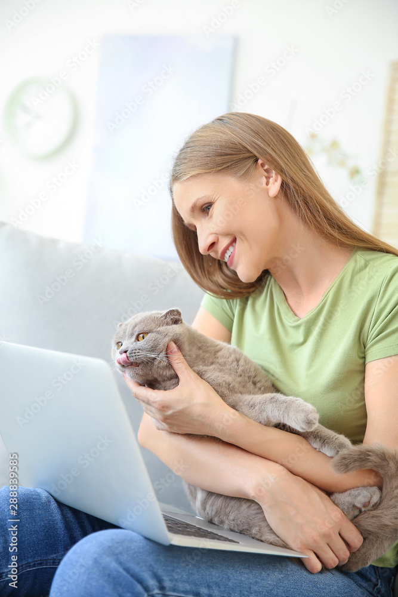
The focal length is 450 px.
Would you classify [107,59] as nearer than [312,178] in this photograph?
No

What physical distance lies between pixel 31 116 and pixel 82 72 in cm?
39

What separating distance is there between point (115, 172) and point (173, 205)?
56.6 inches

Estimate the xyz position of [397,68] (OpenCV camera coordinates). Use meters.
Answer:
(0.99, -1.15, 2.27)

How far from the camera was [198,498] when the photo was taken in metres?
1.06

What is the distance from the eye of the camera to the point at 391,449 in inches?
36.7

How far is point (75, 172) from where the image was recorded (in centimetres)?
269

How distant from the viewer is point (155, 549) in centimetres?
76

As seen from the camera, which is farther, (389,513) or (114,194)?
(114,194)

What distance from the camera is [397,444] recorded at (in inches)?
38.1

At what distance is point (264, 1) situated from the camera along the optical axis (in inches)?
95.0

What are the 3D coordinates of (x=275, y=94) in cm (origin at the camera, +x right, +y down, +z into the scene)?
(41, -110, 243)

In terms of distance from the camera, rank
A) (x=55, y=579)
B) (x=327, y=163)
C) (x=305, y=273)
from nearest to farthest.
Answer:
(x=55, y=579) → (x=305, y=273) → (x=327, y=163)

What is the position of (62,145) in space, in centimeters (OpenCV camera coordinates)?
(-81, -90, 269)

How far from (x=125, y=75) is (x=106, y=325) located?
5.75ft

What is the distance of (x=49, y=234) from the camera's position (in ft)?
8.96

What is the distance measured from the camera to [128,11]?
2.56 meters

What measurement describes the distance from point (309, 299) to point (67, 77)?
220 centimetres

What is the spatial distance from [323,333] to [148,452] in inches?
26.0

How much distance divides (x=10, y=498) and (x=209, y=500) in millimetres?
435

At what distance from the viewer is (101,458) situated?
0.72 meters

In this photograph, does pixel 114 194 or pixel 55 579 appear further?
pixel 114 194

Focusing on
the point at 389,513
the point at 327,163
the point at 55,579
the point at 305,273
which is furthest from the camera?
the point at 327,163
